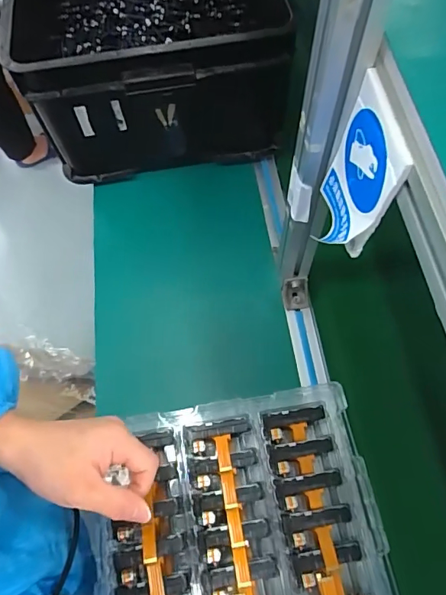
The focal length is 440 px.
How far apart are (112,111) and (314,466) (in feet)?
1.94

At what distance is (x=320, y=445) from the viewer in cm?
45.9

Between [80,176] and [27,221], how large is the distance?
1.52 meters

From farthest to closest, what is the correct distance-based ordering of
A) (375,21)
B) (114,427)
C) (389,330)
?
(389,330)
(114,427)
(375,21)

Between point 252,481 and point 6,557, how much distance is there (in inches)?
9.04

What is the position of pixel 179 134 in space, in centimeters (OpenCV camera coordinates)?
(-7.8, -28.8, 77.4)

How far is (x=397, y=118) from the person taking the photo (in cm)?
33.1

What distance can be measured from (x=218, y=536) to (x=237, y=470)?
0.06 meters

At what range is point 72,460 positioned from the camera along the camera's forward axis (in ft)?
1.21

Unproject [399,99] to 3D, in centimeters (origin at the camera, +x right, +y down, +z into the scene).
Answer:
(13.1, -14.8, 32.6)

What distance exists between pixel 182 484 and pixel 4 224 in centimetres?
214.6

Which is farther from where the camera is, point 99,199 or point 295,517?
point 99,199

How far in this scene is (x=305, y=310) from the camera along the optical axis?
0.70m

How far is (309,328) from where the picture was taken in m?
0.70

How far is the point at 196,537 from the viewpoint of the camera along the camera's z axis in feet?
1.41

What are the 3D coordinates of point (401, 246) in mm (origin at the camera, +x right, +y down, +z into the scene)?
(263, -75, 647)

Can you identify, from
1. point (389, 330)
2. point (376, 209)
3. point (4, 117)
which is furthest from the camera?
point (4, 117)

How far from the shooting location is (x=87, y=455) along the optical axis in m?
0.37

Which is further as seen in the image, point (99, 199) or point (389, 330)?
point (99, 199)

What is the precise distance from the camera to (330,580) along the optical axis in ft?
1.34

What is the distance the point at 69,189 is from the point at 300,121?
1780 millimetres

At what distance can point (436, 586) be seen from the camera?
2.312ft

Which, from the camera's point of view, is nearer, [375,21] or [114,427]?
[375,21]
